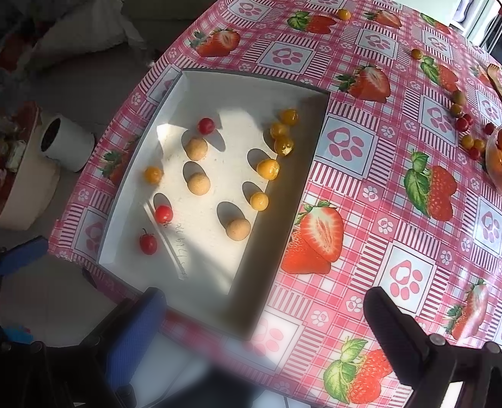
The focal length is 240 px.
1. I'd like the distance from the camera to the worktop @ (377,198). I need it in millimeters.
244
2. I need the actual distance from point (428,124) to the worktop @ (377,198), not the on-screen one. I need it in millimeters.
153
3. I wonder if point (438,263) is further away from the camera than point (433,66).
No
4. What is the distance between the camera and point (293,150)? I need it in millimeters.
268
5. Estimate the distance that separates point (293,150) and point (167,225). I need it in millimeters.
171
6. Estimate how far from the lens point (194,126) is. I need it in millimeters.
299
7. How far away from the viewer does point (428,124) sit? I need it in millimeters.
254
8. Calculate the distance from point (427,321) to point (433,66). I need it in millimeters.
418
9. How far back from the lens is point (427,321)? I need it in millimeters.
197
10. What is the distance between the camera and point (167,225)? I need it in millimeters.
267
